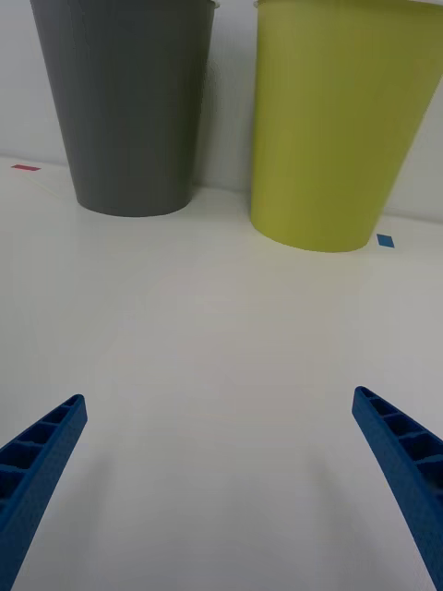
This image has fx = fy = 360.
distance from the light green bin at (x=338, y=120) to the gray bin at (x=130, y=102) is roughly 8.3 inches
The camera sees pixel (x=260, y=577) at a depth of 5.9 inches.
The distance from the camera to the light green bin at (x=338, y=120) is 13.1 inches.
As far as I can tell, the gray bin at (x=130, y=102) is 14.8 inches from the camera.
Pixel (x=333, y=186) sits 14.6 inches from the camera.
From the viewpoint of this photo, pixel (x=281, y=382) is 9.5 inches away.
From the viewpoint of this photo, pixel (x=222, y=214) is 19.2 inches away.
